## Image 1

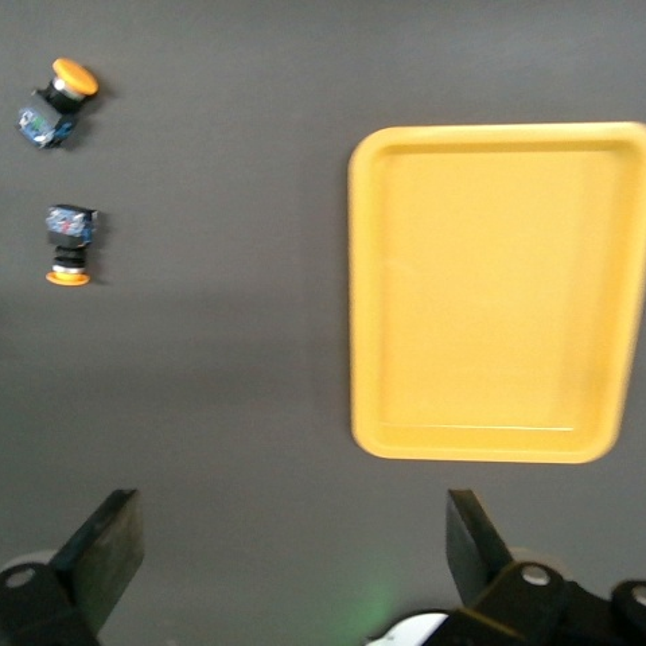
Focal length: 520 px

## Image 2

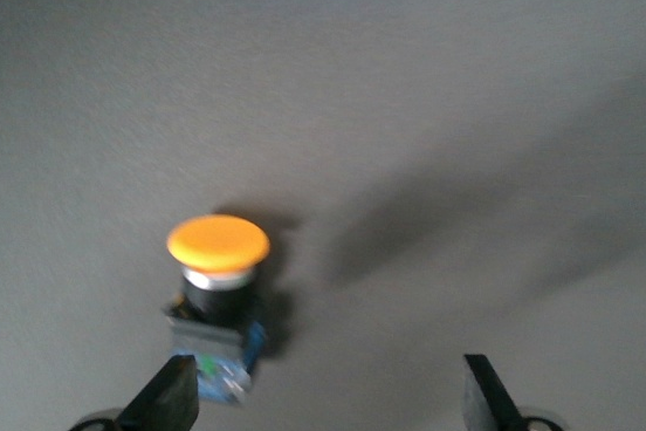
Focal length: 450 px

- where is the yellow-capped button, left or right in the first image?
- left
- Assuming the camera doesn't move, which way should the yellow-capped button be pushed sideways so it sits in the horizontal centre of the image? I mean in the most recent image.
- right
